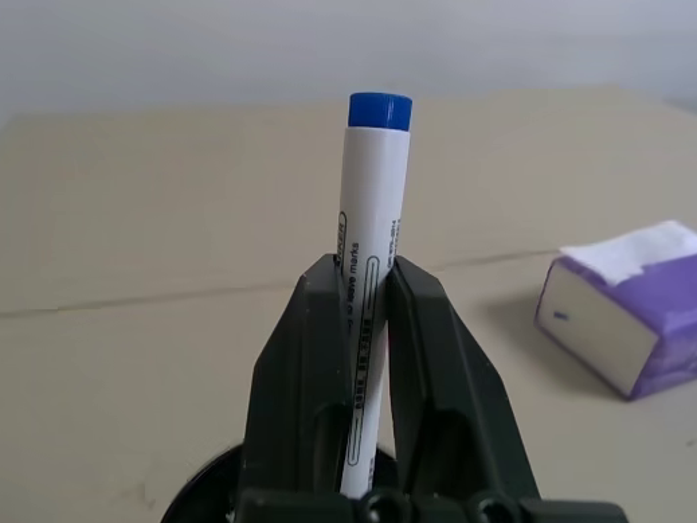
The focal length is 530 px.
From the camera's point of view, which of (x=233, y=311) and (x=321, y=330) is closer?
(x=321, y=330)

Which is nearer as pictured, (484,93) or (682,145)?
(682,145)

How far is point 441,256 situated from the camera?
1.643ft

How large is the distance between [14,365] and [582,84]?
1102 mm

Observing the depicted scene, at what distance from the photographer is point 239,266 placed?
0.469 metres

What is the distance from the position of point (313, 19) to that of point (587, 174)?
51.3 cm

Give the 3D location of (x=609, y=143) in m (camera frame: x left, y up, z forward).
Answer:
(-0.383, 0.175, 0.796)

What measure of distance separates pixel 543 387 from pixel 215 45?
762mm

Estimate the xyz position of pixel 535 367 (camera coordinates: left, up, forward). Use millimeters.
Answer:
(-131, -75, 382)

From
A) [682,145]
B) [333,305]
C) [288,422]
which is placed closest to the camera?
[288,422]

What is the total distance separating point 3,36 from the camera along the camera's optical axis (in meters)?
0.779

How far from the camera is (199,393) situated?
34.3 cm

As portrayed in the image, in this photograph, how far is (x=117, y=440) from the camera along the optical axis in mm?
309

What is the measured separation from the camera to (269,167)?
66.0cm

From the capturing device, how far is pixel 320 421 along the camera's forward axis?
0.261 ft

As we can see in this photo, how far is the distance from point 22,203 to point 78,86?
1.255ft

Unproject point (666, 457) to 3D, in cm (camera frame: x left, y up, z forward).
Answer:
(-18.7, -11.5, 32.3)

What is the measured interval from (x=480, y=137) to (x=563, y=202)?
0.710ft

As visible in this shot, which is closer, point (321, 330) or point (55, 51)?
point (321, 330)

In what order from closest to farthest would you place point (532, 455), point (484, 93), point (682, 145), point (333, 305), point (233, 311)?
point (333, 305) < point (532, 455) < point (233, 311) < point (682, 145) < point (484, 93)

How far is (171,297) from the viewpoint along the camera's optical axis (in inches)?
16.78

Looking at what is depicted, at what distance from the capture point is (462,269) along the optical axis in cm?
48.5

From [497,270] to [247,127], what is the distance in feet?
1.527
